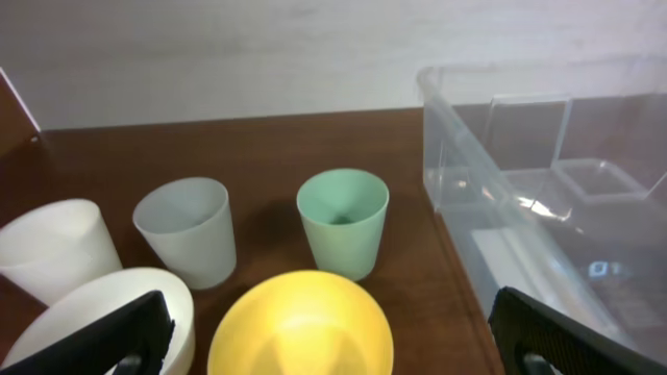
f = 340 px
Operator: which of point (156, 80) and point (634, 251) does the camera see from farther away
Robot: point (156, 80)
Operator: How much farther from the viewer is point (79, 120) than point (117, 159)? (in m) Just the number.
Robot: 0.097
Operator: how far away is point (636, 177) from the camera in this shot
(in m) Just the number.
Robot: 0.397
